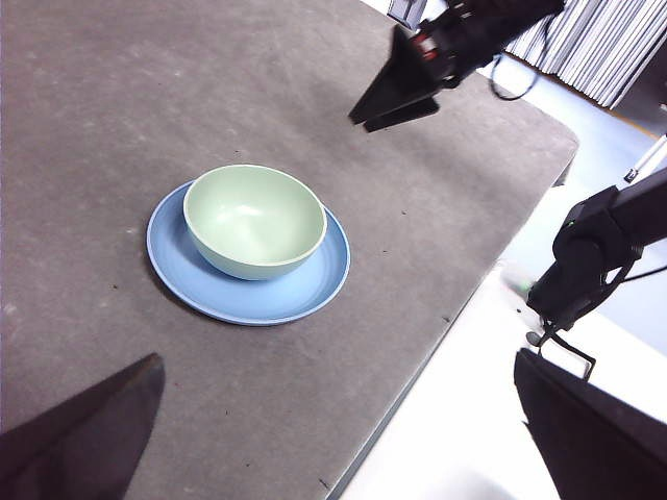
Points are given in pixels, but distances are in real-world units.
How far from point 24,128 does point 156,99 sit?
162mm

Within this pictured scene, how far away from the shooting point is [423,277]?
0.55 metres

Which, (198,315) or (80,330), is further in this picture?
(198,315)

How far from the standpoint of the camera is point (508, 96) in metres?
0.95

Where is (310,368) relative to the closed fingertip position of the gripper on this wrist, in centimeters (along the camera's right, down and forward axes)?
(-3.0, 7.7, 30.5)

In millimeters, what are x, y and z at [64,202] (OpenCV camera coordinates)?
(-277, -48, 474)

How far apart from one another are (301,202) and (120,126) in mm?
253

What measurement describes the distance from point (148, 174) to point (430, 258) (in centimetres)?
34.1

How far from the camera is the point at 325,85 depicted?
0.78 meters

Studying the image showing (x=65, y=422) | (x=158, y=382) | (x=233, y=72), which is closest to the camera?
(x=65, y=422)

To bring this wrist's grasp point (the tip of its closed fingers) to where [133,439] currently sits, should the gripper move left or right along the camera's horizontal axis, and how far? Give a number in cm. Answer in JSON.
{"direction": "left", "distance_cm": 4.8}

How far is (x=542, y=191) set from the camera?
0.75 m

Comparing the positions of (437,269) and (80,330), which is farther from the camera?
(437,269)

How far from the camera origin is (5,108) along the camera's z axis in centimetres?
53.9

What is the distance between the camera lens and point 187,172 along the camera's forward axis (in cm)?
55.4

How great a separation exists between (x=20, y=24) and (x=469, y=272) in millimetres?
693

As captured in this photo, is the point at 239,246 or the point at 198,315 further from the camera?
the point at 239,246

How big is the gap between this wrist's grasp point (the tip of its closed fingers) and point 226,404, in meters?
0.29

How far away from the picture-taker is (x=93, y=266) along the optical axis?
1.429 ft

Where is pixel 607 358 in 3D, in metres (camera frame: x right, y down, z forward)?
(0.301, 0.123, 0.541)

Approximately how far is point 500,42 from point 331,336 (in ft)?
1.01

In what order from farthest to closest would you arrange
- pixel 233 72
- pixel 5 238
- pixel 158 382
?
pixel 233 72 > pixel 5 238 > pixel 158 382

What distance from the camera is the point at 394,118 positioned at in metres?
0.51

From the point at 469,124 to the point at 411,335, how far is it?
1.592 ft

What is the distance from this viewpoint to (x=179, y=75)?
0.68m

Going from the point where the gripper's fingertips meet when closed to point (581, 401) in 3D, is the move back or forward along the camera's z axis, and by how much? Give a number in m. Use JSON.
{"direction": "back", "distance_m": 0.031}

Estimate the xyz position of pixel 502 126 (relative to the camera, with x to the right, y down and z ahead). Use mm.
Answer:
(292, -225, 860)
